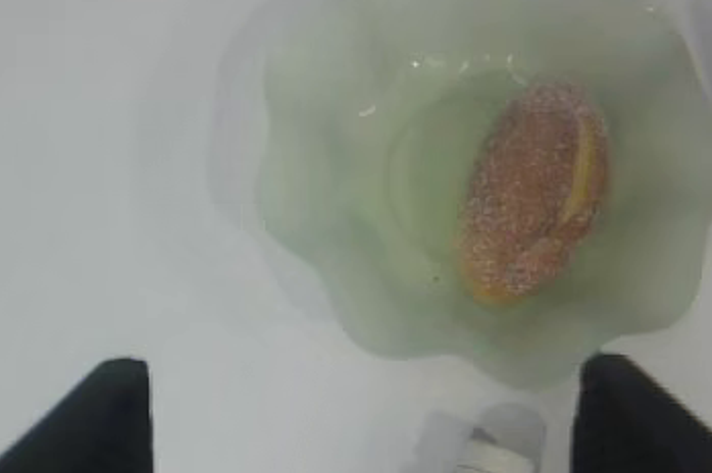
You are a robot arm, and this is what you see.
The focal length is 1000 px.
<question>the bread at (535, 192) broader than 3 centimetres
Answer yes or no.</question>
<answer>Yes.</answer>
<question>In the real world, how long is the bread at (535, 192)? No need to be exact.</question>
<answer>11 centimetres.</answer>
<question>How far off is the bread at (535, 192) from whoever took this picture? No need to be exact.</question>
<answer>45 centimetres.</answer>
